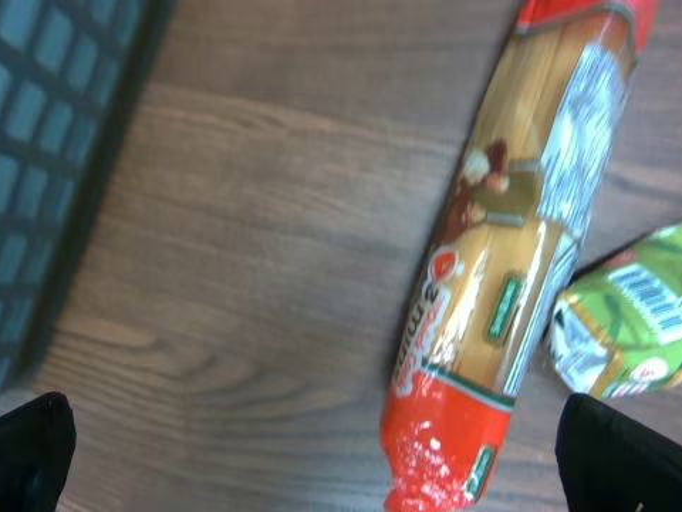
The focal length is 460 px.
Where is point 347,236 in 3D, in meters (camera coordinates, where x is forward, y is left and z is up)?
(0.277, -0.003, 0.011)

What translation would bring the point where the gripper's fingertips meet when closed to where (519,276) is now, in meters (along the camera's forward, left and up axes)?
(0.111, -0.085, 0.025)

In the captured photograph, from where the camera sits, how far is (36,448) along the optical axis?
0.073m

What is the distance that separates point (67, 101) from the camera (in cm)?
23.0

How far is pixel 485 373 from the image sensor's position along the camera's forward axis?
20.4 centimetres

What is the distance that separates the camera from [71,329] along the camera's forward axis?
11.61 inches

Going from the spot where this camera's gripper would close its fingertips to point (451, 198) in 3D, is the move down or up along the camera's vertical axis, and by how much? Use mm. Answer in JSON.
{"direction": "up", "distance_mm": 64}

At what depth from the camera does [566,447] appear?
3.47 inches

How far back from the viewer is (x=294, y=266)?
27.9 centimetres

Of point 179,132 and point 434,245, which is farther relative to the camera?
point 179,132

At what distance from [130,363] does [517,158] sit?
0.837ft

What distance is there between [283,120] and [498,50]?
132 mm

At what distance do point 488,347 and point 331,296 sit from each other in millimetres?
100

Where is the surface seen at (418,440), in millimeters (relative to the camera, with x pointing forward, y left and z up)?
(206, -34, -81)

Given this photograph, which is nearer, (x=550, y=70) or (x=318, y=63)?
(x=550, y=70)

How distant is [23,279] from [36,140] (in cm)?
7.9

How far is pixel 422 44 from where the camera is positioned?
28.0 cm

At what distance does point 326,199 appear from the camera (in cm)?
28.0

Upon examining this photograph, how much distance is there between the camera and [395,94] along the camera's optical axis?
27.9 centimetres

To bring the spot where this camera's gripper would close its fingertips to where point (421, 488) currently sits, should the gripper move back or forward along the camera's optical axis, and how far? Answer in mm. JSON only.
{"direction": "forward", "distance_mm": 110}

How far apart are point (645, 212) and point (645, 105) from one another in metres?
0.059

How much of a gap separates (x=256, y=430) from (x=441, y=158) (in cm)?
19.5

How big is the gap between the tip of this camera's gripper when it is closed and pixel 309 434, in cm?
19.0

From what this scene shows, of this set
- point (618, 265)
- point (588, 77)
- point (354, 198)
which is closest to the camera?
point (588, 77)

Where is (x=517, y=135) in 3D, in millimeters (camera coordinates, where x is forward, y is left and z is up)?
(222, -82, 56)

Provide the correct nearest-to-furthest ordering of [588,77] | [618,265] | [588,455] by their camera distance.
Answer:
[588,455] < [588,77] < [618,265]

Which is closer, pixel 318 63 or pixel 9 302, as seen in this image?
pixel 9 302
